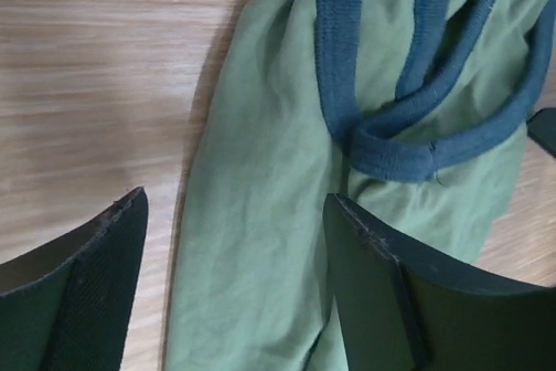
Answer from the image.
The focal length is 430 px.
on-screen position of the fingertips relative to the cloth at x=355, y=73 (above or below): below
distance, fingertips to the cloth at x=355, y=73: 69 mm
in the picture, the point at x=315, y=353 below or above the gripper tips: below
